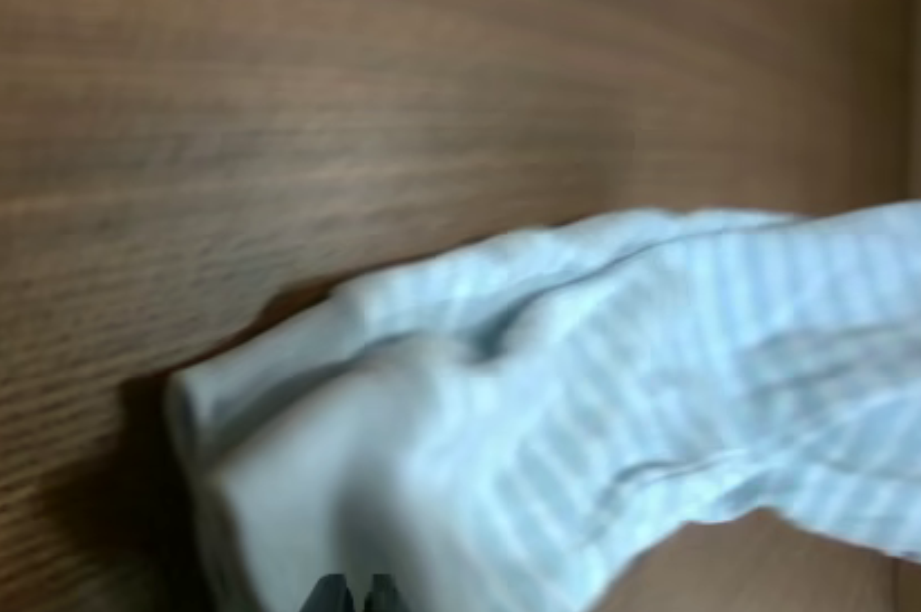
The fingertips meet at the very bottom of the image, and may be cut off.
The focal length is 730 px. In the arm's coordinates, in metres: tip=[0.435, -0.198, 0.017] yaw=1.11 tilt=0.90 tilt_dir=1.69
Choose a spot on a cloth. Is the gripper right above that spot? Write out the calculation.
Cloth: pixel (604, 380)
Spot straight below the gripper: (266, 575)
Error right in the image: about 0.106 m
Error up in the image: about 0.026 m
Image right, in the arm's axes = (cos(yaw), sin(yaw)) = (cos(1.11), sin(1.11)) = (0.445, 0.896)
Image up, in the arm's axes = (-sin(yaw), cos(yaw)) = (-0.896, 0.445)
Move = error right * image right + error up * image up = 0.106 * (0.445, 0.896) + 0.026 * (-0.896, 0.445) = (0.024, 0.107) m
Goal = tip + move = (0.435, -0.198) + (0.024, 0.107) = (0.459, -0.091) m
Distance to move = sqrt(0.024^2 + 0.107^2) = 0.110 m
Lined up (within 0.02 m)? 0.110 >= 0.02, so no
